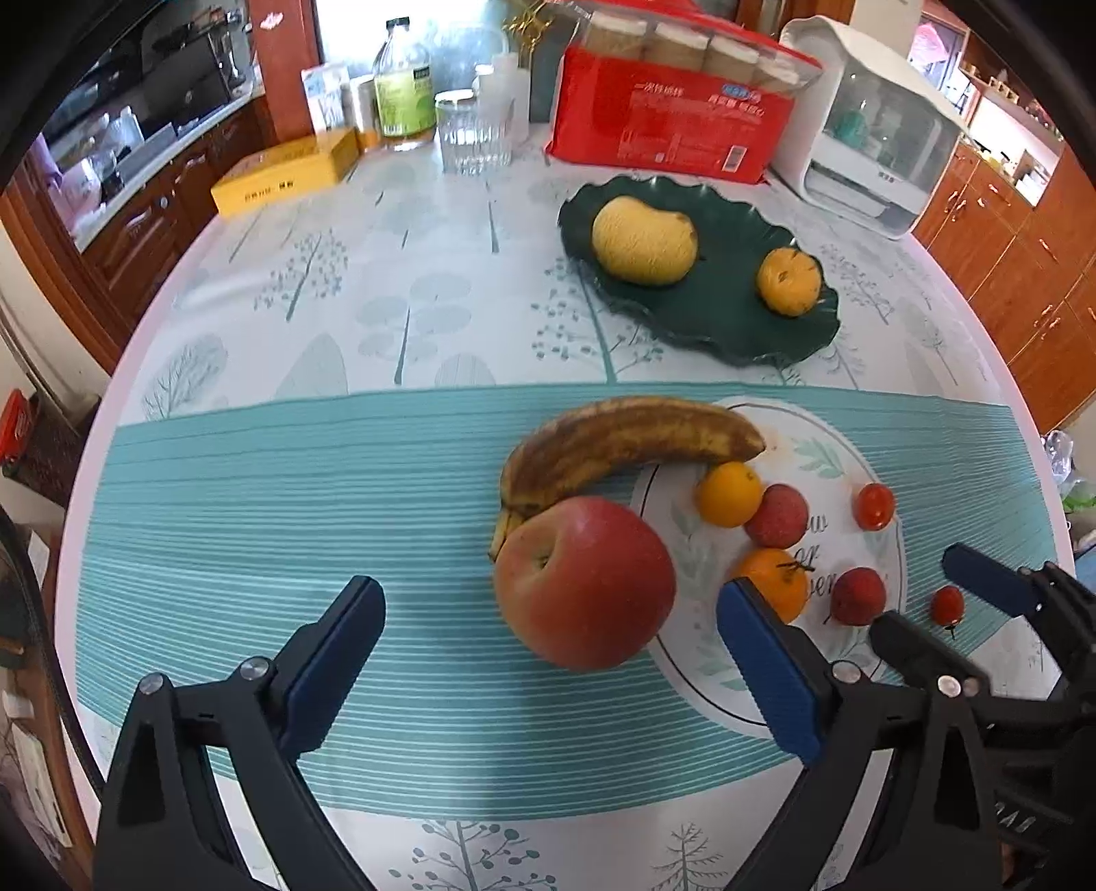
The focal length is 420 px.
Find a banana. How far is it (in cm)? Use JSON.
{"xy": [580, 447], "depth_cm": 18.9}
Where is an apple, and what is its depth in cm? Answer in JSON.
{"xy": [583, 576], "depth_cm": 13.2}
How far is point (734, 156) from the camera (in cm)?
37.1
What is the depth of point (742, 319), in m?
0.27
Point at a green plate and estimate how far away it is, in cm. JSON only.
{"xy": [713, 310], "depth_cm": 27.5}
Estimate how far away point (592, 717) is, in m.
0.16
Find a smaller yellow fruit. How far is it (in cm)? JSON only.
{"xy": [728, 496], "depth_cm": 18.4}
